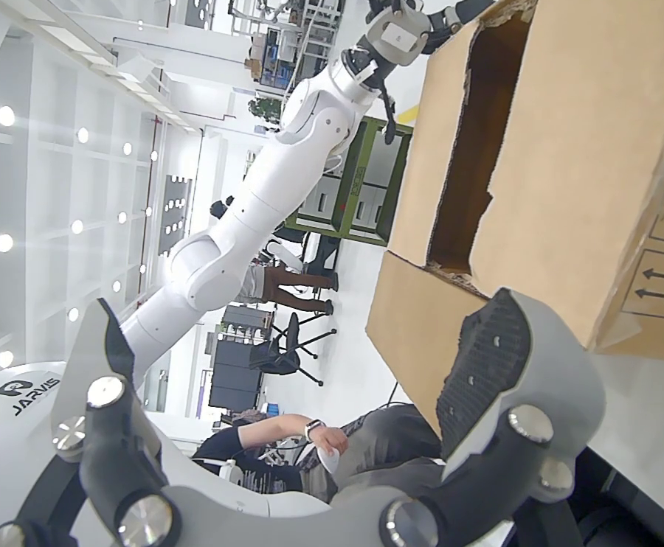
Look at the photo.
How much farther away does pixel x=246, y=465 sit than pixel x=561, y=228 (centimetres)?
93.0 centimetres
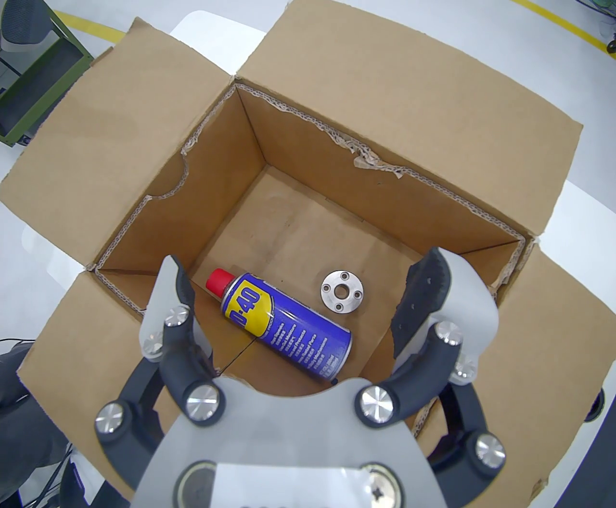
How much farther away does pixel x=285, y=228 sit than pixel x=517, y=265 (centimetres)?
17.7 centimetres
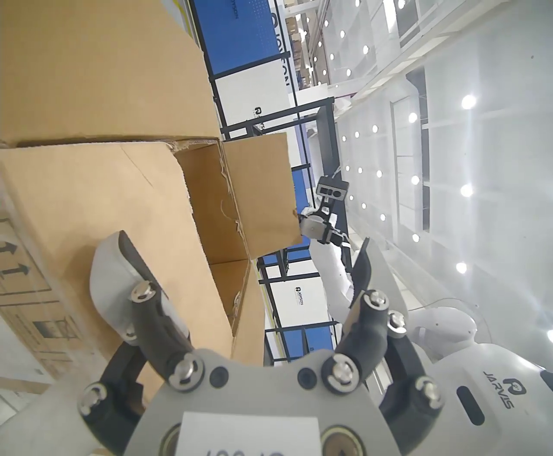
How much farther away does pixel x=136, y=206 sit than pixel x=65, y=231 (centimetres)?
4.4 centimetres
